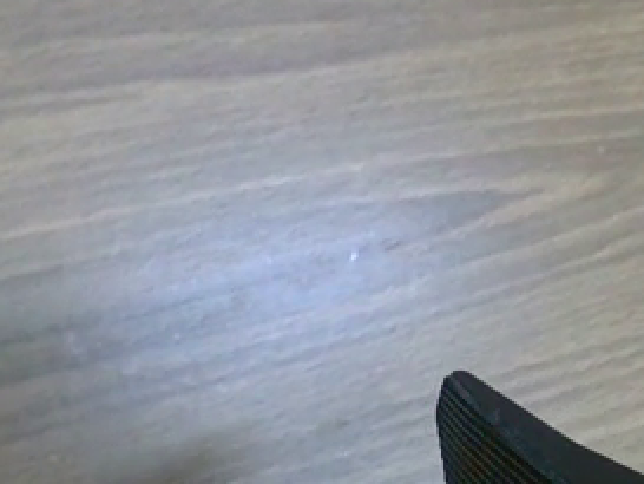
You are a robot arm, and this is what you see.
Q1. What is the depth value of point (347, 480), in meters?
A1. 0.202 m.

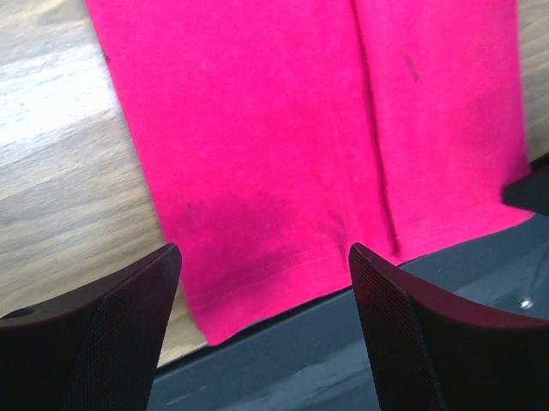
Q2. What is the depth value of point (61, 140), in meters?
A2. 0.152 m.

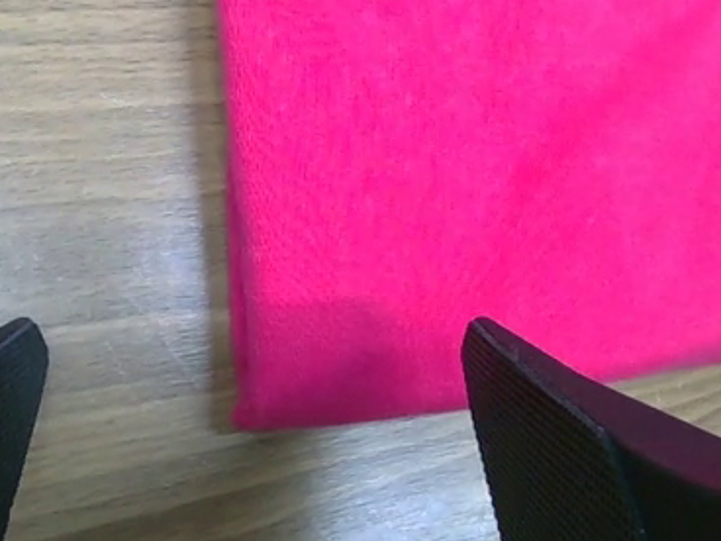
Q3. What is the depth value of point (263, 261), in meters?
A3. 0.166 m.

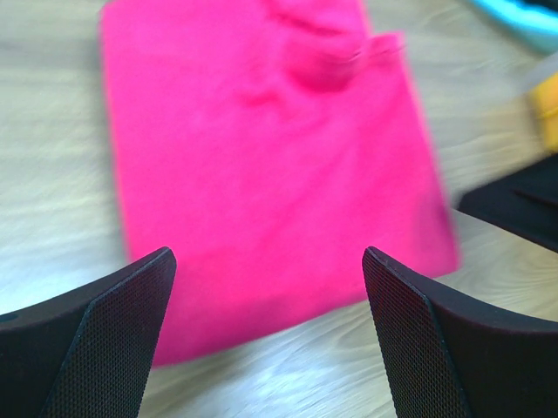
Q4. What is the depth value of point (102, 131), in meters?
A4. 0.194 m.

